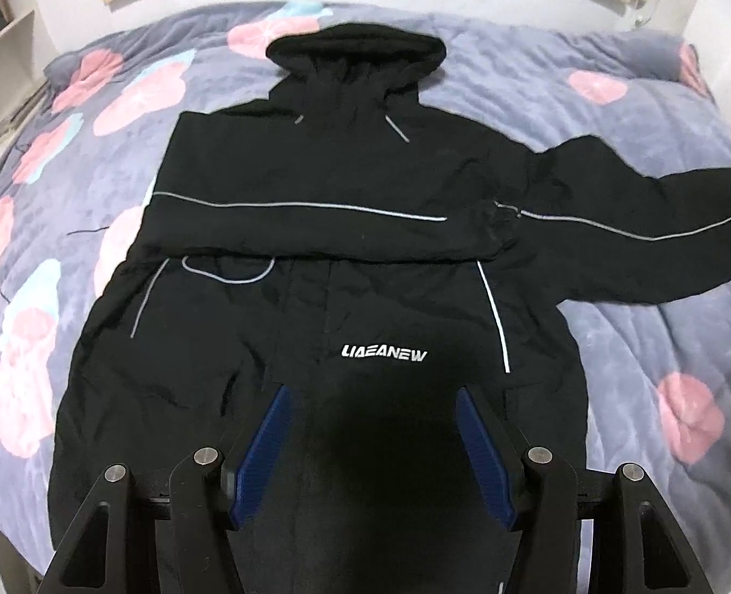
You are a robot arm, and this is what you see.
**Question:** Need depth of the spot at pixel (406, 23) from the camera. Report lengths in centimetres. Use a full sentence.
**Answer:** The z-distance from the camera to the spot at pixel (406, 23) is 52.7cm.

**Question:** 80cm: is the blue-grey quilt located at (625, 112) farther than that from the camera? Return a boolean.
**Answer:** False

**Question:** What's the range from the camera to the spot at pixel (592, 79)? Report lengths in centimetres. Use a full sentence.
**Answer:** In this image, the depth of the spot at pixel (592, 79) is roughly 44.3cm.

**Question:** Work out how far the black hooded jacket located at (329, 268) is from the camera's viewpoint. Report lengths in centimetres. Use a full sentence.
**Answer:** From where the picture was taken, the black hooded jacket located at (329, 268) is about 33.0cm away.

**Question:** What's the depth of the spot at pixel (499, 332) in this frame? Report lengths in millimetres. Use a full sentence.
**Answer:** The distance from the camera to the spot at pixel (499, 332) is 297mm.

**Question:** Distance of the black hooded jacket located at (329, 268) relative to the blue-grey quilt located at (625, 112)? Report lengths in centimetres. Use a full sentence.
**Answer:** Going straight from the blue-grey quilt located at (625, 112) to the black hooded jacket located at (329, 268) covers 58.0cm.

